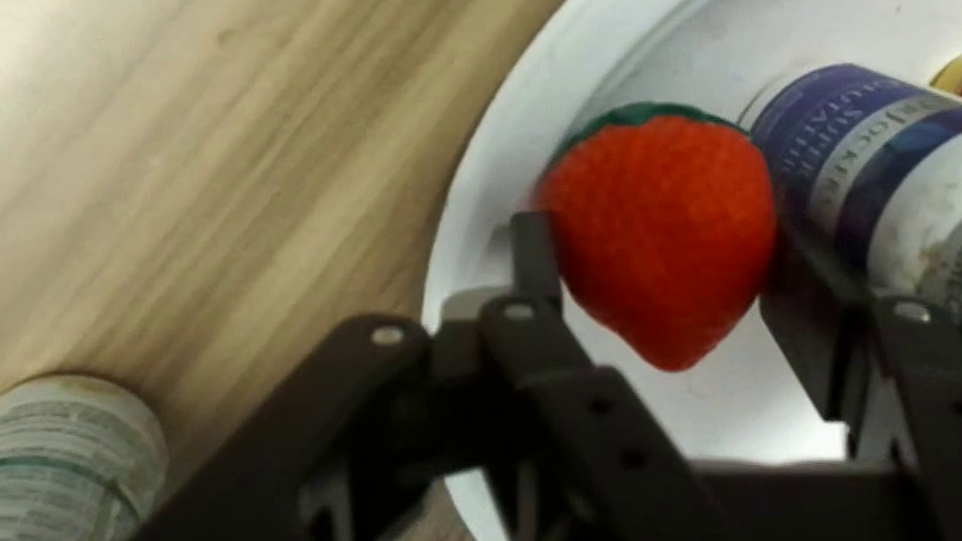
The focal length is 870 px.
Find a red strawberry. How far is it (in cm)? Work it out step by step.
Pixel: (657, 184)
Opposite edges: (580, 137), (749, 306)
Size in pixels = √((749 - 580)² + (306 - 137)²) = 239 px
True size ≈ 4.4 cm
Depth = focal length · true size / size in pixels = 870 · 4.4 / 239 = 16.0 cm
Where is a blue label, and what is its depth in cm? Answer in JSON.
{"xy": [852, 125], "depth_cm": 16.6}
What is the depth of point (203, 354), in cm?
19.4
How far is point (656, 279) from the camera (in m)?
0.15
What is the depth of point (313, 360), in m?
0.11
